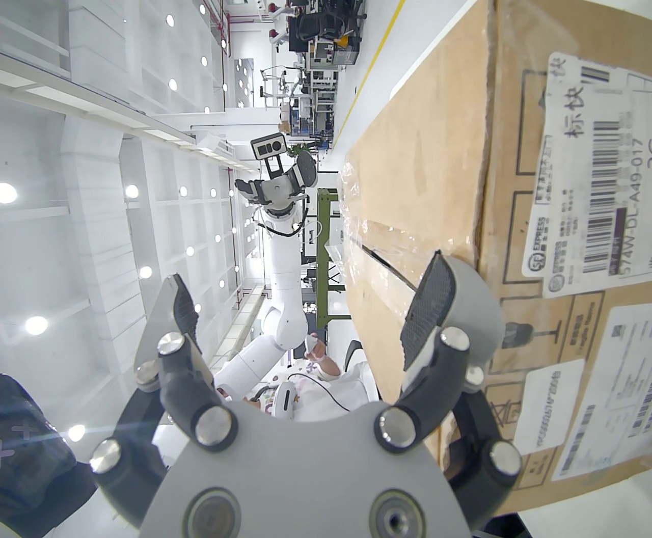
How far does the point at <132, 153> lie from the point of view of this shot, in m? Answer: 4.443 meters or so.
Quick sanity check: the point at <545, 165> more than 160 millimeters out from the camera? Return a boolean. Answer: False
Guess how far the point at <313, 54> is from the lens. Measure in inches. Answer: It's roughly 153.3 inches from the lens.
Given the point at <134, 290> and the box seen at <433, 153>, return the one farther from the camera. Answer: Farther: the point at <134, 290>
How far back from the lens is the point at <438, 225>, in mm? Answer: About 103 millimeters from the camera.
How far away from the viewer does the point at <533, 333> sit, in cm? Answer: I'd estimate 8.8 centimeters.
